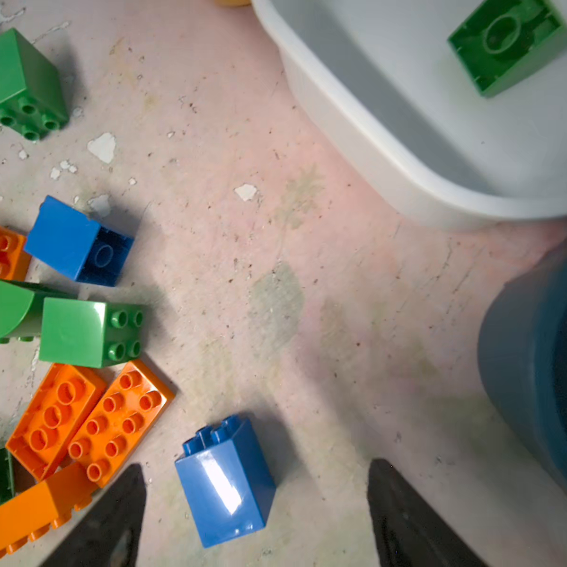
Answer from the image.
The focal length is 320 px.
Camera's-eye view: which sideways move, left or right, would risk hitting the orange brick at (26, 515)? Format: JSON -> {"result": "left"}
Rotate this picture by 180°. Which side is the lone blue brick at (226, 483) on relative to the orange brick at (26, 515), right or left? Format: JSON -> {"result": "left"}
